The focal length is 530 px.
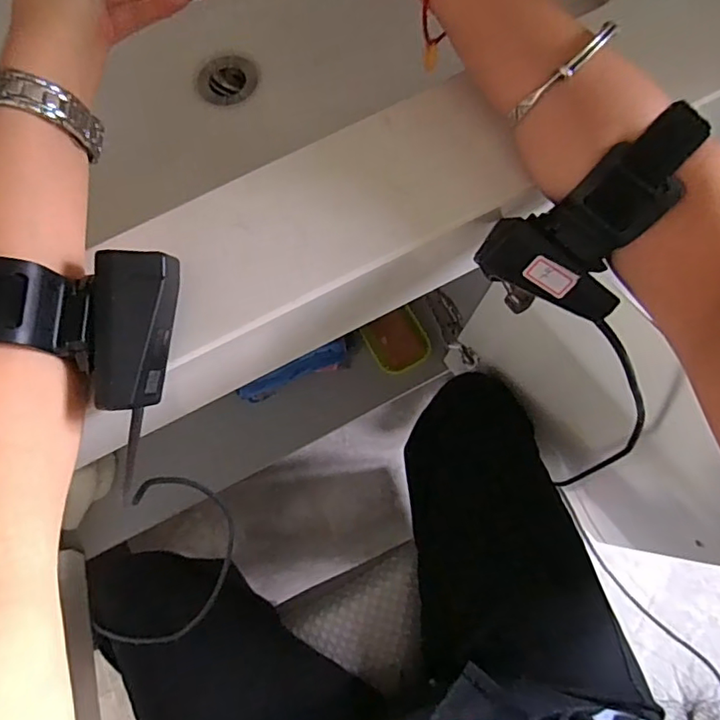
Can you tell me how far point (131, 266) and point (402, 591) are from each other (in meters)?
0.482

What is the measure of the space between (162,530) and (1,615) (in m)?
0.921

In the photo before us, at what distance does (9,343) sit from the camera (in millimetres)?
202

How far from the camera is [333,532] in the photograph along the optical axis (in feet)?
3.397

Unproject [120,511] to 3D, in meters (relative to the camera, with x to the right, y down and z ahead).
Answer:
(-0.354, 0.223, 0.769)

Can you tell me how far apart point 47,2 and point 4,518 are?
221 mm

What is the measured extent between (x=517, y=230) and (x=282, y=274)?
0.397 feet

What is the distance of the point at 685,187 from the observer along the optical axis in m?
0.231

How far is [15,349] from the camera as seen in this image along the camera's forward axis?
203 mm

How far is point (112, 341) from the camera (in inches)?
8.66

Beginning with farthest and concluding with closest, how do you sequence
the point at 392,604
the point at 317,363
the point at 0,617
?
the point at 317,363 > the point at 392,604 > the point at 0,617

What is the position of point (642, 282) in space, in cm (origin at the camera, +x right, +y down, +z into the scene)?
(13.5, -3.8, 26.2)

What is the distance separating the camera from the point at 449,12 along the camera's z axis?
246 mm

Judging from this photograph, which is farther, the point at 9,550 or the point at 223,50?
the point at 223,50

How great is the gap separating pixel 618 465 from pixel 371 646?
1.018 ft

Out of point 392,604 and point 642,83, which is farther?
point 392,604

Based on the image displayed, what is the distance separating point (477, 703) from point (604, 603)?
199 mm

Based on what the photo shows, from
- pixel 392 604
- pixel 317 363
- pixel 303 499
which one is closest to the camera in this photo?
pixel 392 604

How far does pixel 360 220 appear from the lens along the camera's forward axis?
0.905ft

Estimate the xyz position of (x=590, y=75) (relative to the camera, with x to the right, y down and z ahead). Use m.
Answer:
(0.103, -0.128, 0.237)

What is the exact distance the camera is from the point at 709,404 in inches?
9.64

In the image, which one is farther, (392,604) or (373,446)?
(373,446)

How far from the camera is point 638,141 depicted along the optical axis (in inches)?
9.10
